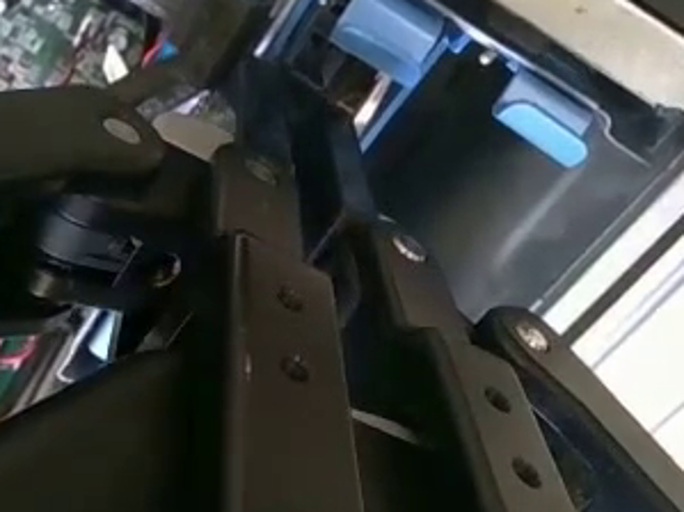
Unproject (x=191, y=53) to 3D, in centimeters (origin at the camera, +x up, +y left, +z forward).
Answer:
(2.7, 2.0, 11.8)

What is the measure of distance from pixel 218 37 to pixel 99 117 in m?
0.020

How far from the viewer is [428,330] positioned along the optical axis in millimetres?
108

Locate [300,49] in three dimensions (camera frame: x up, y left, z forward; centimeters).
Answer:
(3.7, 0.7, 16.0)

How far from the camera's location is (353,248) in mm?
126

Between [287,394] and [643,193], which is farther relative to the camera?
[643,193]

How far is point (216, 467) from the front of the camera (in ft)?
0.243

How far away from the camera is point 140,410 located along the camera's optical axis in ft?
0.271

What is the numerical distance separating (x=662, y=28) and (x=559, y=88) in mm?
24

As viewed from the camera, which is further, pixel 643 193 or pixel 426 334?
pixel 643 193

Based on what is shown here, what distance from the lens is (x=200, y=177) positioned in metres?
0.120

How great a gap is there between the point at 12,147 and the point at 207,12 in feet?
0.112

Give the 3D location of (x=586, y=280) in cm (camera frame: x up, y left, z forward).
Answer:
(-0.4, -4.2, 16.3)

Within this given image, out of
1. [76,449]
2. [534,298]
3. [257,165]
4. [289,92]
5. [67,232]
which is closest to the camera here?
[76,449]

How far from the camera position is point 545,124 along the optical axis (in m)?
0.155

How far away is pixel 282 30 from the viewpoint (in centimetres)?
15.7

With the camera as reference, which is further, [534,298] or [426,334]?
[534,298]

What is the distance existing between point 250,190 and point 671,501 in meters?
0.060

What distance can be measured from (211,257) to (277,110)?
49 mm

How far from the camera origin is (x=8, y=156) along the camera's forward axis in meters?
0.093

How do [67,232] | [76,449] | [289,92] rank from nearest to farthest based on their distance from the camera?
1. [76,449]
2. [67,232]
3. [289,92]

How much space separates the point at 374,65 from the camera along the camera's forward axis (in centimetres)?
15.3

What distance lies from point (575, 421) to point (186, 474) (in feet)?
0.172
